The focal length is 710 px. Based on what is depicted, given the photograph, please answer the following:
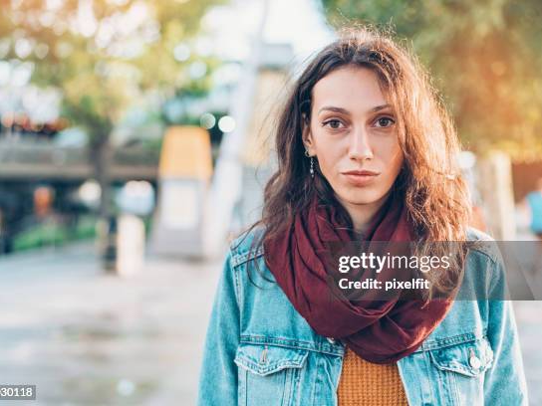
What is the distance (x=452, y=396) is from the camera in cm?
179

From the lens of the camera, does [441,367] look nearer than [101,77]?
Yes

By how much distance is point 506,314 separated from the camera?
1840 mm

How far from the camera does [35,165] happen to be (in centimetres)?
2970

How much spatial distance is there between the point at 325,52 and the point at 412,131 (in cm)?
30

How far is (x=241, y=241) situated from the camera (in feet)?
6.37

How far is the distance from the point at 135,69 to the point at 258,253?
18154 mm

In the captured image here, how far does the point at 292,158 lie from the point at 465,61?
5784 millimetres

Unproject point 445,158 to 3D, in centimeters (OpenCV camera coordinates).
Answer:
(48, -12, 192)

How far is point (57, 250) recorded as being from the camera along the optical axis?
2060 cm

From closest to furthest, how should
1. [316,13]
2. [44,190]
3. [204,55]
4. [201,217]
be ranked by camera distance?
1. [316,13]
2. [201,217]
3. [204,55]
4. [44,190]

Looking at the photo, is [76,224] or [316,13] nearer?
[316,13]

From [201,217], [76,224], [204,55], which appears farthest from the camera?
[76,224]

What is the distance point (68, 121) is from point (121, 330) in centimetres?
1411

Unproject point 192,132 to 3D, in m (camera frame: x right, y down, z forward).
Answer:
(-1.91, -1.71, 17.27)

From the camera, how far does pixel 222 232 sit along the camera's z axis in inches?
719

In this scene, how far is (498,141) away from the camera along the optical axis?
26.1 ft

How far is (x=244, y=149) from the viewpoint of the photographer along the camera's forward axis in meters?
18.8

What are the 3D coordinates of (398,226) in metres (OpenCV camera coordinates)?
(0.32, 0.06, 1.78)

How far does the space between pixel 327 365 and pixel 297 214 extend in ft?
1.30

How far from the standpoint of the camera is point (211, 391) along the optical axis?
6.15 feet

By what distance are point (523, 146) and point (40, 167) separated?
81.5 ft

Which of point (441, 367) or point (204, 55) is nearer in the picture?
point (441, 367)
